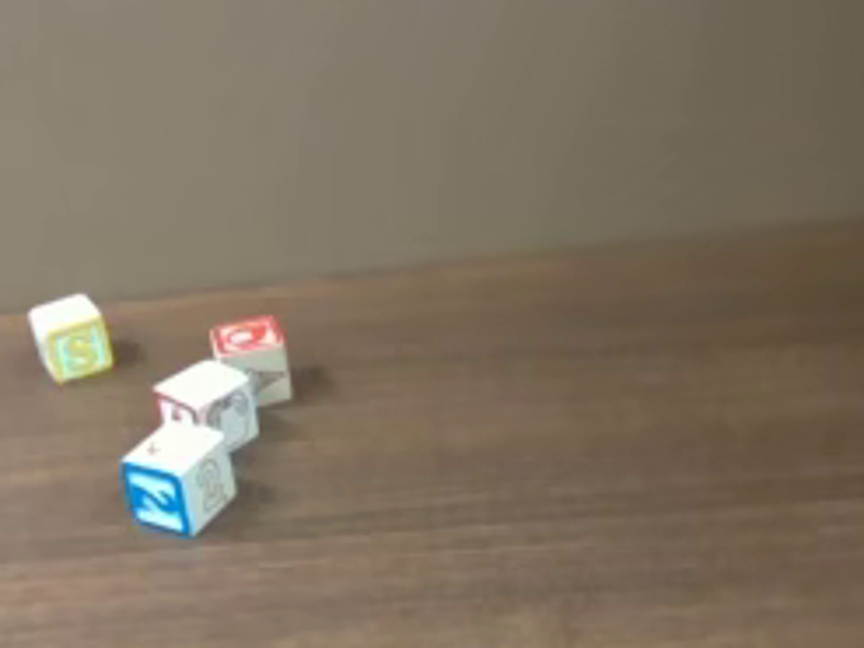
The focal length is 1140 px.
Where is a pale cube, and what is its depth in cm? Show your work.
Position in the image: (180, 481)
Edge pixels: (180, 425), (180, 534)
Size in the image = 534 - 425 = 109 px
Real size ≈ 4.2 cm
Depth = focal length · real size / size in the image = 1140 · 4.2 / 109 = 43.9 cm
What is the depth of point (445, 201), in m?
0.633
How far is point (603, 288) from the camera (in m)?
0.594
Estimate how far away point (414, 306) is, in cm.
60.0
